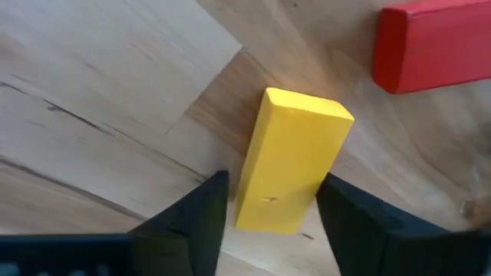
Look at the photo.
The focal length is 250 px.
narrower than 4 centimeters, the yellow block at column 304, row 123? yes
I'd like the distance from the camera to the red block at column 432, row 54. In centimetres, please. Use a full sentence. Relative to the camera, the red block at column 432, row 54 sits at a depth of 7.2 centimeters.
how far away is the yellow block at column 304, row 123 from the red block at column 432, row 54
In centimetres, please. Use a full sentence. The red block at column 432, row 54 and the yellow block at column 304, row 123 are 4.2 centimeters apart.
